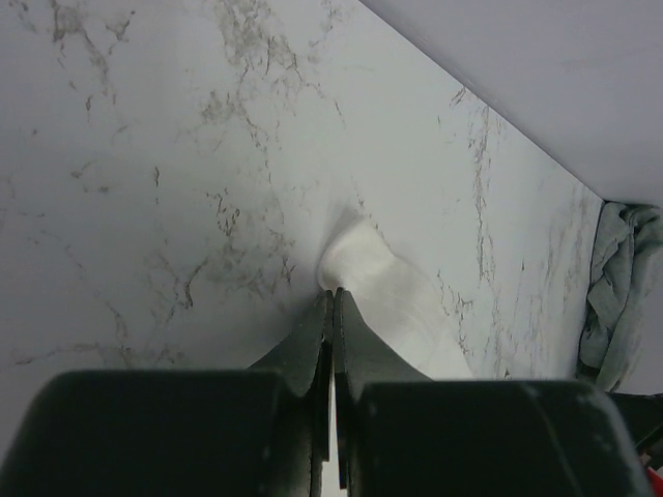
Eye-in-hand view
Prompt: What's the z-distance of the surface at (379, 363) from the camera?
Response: Approximately 3.2 in.

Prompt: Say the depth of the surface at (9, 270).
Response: It's 3.3 in away.

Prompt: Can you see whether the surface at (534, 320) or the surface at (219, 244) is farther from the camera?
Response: It would be the surface at (534, 320).

